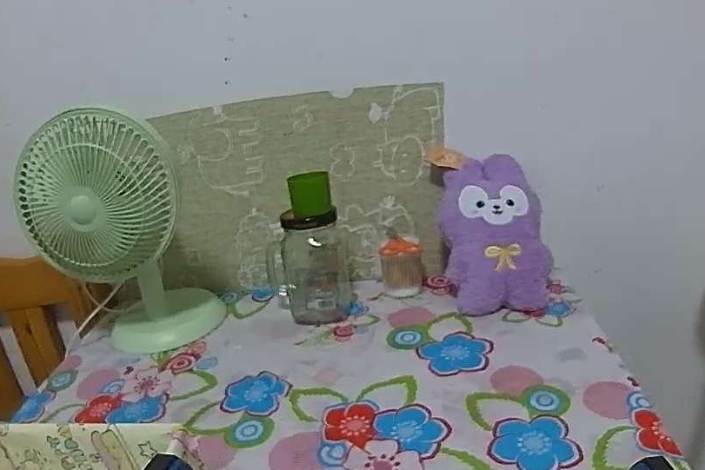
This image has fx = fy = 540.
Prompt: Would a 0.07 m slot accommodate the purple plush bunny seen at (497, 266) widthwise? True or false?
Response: false

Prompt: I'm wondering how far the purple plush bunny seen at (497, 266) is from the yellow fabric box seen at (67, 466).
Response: ~0.513 m

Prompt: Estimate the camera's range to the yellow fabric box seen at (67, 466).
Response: ~0.339 m

